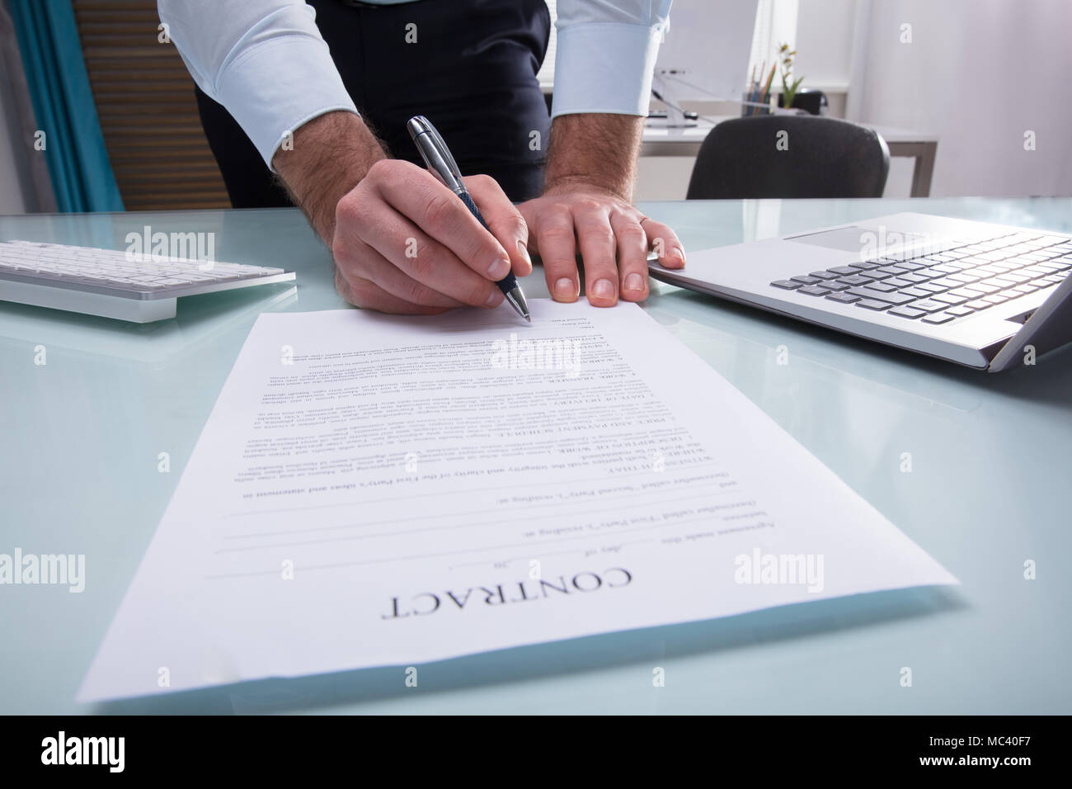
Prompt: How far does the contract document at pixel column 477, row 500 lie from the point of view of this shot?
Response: 26.9 cm from the camera.

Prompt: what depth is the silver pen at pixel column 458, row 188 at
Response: About 44.3 cm.

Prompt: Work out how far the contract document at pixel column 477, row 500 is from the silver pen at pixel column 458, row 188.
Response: Estimated: 22.0 cm.

